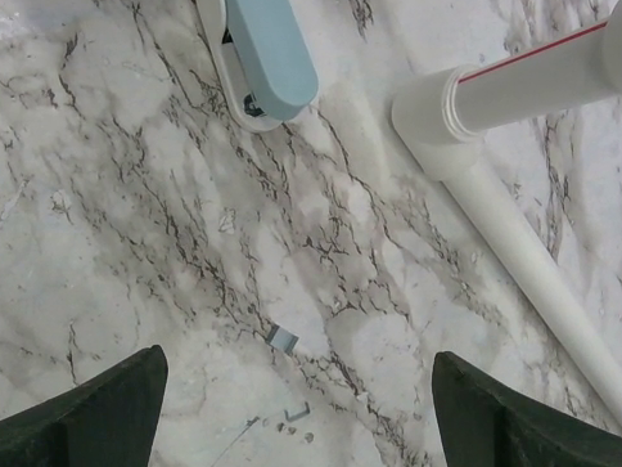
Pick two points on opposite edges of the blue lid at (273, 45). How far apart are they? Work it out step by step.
Real span ≈ 2.5 cm
Opposite edges: (240, 58), (300, 36)
Apparent span = √((300 - 240)² + (58 - 36)²) = 64 px
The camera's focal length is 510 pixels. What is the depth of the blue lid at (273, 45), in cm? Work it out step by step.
Depth = focal length · real span / apparent span = 510 · 2.5 / 64 = 19.9 cm
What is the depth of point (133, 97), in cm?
20.5
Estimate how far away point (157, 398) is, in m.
0.146
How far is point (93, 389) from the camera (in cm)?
11.2
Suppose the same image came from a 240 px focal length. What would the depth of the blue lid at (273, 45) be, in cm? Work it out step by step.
Depth = focal length · real span / apparent span = 240 · 2.5 / 64 = 9.4 cm
